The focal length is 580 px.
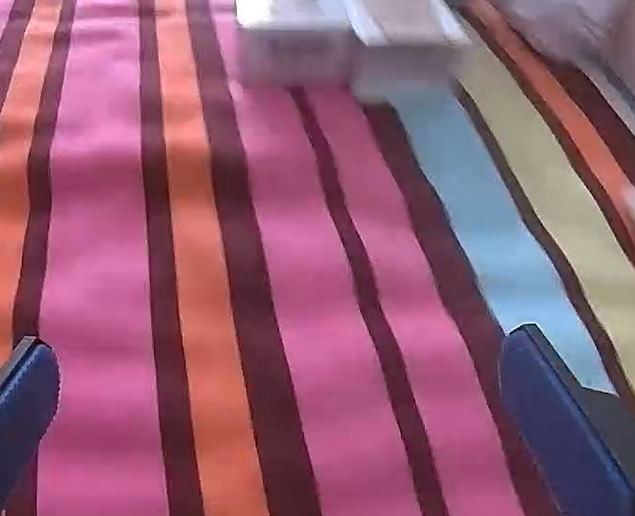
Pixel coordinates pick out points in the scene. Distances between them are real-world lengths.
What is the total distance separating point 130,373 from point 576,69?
25.7 cm

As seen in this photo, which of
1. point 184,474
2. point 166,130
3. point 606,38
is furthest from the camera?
point 606,38

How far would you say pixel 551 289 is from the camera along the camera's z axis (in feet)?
0.601

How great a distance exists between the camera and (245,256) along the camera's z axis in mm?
178

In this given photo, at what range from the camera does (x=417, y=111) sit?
0.757 feet

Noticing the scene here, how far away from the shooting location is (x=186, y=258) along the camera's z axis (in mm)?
174

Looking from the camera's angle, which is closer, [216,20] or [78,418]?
[78,418]

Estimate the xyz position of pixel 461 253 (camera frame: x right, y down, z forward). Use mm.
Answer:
(48, -1, 189)

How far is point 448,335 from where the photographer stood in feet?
0.554

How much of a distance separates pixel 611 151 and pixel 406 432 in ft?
0.537

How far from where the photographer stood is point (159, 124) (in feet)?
0.683

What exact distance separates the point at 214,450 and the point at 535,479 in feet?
0.287

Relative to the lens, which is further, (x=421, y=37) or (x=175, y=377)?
(x=421, y=37)

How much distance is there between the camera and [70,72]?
222 mm

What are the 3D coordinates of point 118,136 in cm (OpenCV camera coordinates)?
(-7.4, -4.4, 20.2)

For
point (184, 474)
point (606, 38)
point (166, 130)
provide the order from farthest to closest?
point (606, 38) > point (166, 130) > point (184, 474)

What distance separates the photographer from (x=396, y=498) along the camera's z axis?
0.138 meters

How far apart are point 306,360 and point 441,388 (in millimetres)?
39

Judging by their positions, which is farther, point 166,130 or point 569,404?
point 166,130

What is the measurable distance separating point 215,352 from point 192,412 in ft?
0.064

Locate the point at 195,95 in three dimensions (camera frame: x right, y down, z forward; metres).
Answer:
(-0.049, -0.065, 0.221)

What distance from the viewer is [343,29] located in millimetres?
216

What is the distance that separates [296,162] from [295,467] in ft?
0.359
